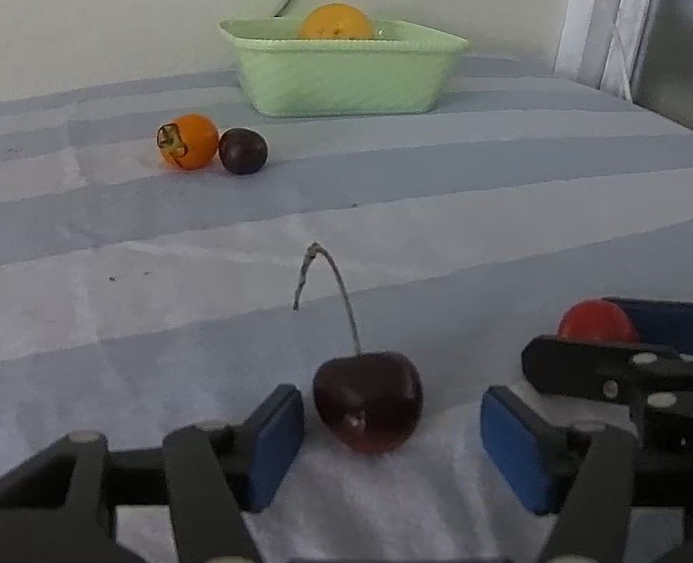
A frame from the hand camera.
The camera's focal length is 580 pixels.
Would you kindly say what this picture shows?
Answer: A gripper with blue pads is open around a dark cherry on a striped cloth, with other small round items and a green container nearby.
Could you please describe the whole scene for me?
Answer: A table is covered with a cloth in pale and blue-grey stripes, and a black gripper with blue pads reaches in from the bottom around a stemmed dark red fruit. Farther back are a small orange fruit beside a dark round one, and a pale green container with a round orange item in it. A red round object is partly visible behind the gripper on the right.
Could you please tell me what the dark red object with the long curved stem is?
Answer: It is a dark red cherry.
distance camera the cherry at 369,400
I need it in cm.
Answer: 15.1 cm
